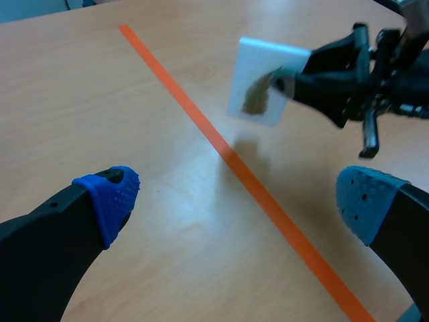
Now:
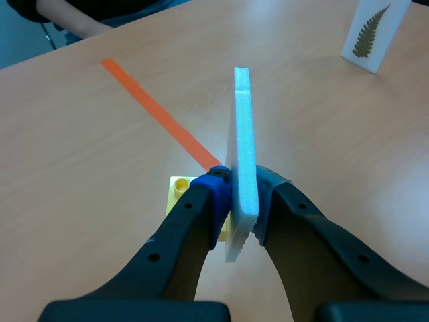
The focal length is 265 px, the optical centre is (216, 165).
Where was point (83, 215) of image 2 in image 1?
[93, 151]
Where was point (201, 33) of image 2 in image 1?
[211, 15]
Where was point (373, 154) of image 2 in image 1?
[339, 136]
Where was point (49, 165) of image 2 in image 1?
[66, 108]
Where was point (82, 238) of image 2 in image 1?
[92, 168]
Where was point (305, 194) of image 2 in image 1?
[279, 158]
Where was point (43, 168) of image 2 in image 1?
[60, 109]
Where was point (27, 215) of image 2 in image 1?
[46, 145]
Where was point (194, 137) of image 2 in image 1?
[193, 102]
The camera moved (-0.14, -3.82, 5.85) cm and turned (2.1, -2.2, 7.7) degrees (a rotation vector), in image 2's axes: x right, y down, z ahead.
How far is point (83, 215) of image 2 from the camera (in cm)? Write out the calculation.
Match in image 1: (93, 151)
Lens distortion: small
Without the rotation = (93, 151) rotated by (-2.1, 2.2, -7.7) degrees = (105, 176)
Disparity in y = 176 - 215 = -39 px
Pixels from centre = 176 - 165 = 11 px
Depth = (focal length · move down - pixels from centre · move ahead) / disparity = (265 · (-3.82) - 11 · 5.85) / (-39) = (-1012.3 - 64.35) / (-39) = -1076.65 / (-39) = 27.6 cm
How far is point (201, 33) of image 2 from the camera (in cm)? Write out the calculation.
Match in image 1: (211, 15)
Lens distortion: small
Without the rotation = (211, 15) rotated by (-2.1, 2.2, -7.7) degrees = (202, 29)
Disparity in y = 29 - 33 = -4 px, too small to triangulate
Depth ≈ 46.5 cm
